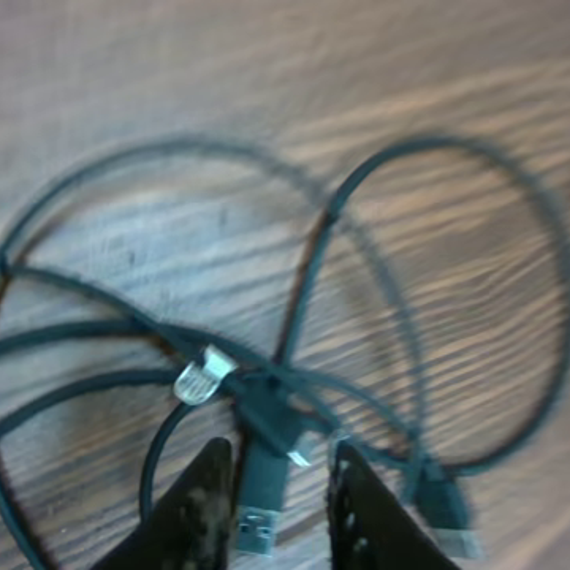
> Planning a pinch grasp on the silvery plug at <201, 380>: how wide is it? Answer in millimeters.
Side to side, the width of the silvery plug at <201, 380> is about 10 millimeters.
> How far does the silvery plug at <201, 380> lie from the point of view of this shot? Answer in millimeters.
Along the camera's viewing axis, the silvery plug at <201, 380> is 140 millimeters out.
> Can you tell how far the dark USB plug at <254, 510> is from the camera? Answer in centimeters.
In this image, the depth of the dark USB plug at <254, 510> is roughly 14.2 centimeters.
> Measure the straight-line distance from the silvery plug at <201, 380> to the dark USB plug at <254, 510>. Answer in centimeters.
In the real scene, the silvery plug at <201, 380> and the dark USB plug at <254, 510> are separated by 3.9 centimeters, point to point.
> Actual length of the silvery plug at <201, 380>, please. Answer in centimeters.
Lengthwise, the silvery plug at <201, 380> comes in at around 1.7 centimeters.
